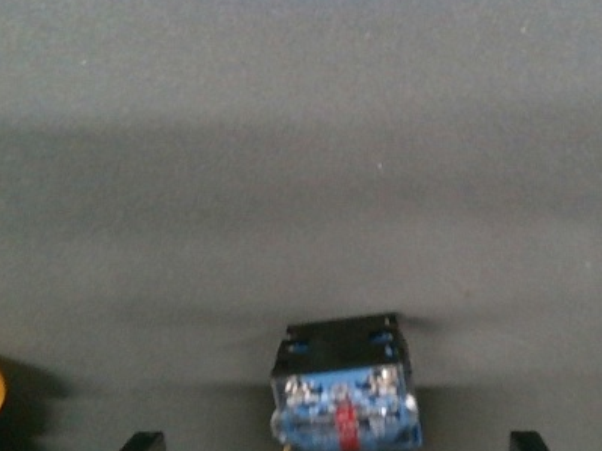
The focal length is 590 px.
Say which is nearer to the lens: the spot at <58, 326> or the spot at <228, 2>. The spot at <228, 2>
What's the camera's distance to the spot at <228, 284>? 16.4 cm
Report the depth value at the spot at <491, 438>. 17.3 cm
Tell me the distance from the viewpoint to the spot at <394, 338>. 15.5 cm
how far away is the spot at <2, 270> from the camera in this shot 16.9 cm
